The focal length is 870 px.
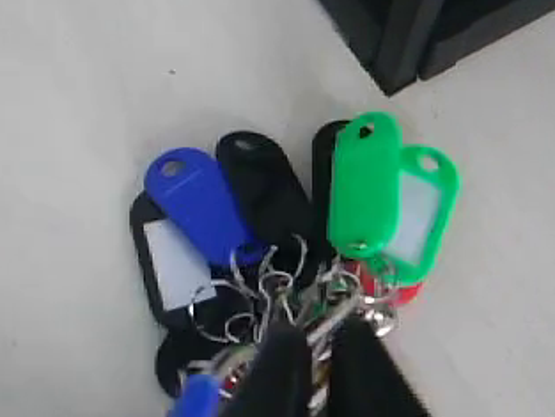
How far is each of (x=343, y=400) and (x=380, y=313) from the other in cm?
15.1

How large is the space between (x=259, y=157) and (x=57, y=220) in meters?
0.06

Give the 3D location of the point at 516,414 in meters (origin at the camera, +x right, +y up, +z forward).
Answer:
(0.067, -0.057, 0.245)

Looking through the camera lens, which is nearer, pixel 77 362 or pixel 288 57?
pixel 77 362

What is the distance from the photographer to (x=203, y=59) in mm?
284

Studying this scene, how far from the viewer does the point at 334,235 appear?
0.799 ft

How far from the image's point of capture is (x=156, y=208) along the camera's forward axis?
25.7 centimetres

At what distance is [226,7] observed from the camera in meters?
0.29

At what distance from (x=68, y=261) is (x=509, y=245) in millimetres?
131

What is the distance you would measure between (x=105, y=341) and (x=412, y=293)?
3.42 inches

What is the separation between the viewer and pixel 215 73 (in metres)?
0.28

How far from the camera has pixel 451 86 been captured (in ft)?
0.94

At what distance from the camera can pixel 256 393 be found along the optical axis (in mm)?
96

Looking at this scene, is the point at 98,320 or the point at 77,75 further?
the point at 77,75

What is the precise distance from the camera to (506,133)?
281 millimetres

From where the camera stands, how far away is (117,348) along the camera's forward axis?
0.24 m

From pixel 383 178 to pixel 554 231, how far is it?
0.06m

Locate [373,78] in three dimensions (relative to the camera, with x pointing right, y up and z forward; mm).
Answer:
(32, 43, 285)

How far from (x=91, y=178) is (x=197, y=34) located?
61 mm

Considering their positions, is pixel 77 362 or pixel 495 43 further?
pixel 495 43

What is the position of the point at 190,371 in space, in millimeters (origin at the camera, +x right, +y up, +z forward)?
(-23, -43, 236)
